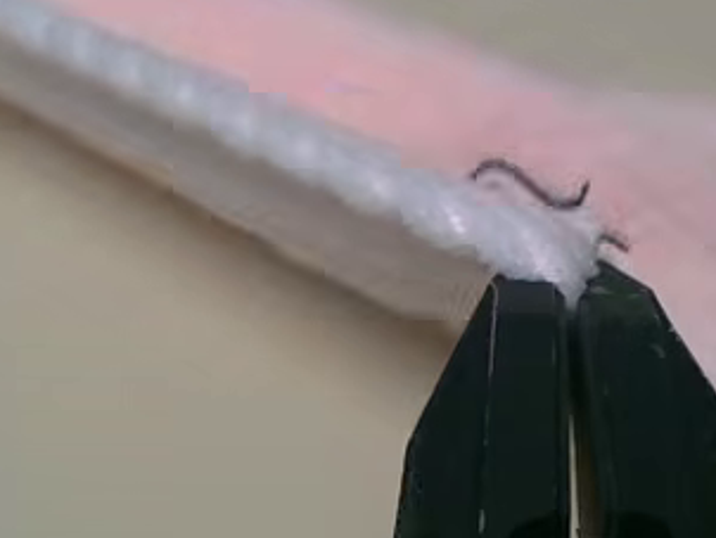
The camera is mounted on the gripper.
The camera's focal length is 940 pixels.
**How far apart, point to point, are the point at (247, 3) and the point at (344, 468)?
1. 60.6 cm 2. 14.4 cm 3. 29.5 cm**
2. 14.4 cm

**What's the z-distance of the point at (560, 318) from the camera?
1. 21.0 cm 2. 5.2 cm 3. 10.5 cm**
3. 10.5 cm

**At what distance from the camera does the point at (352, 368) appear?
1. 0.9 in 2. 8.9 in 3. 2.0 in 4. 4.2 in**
2. 8.9 in

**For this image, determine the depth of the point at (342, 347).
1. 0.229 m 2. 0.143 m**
1. 0.229 m

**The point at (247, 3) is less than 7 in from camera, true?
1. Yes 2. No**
2. No

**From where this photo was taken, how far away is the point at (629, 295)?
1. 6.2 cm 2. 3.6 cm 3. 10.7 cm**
3. 10.7 cm

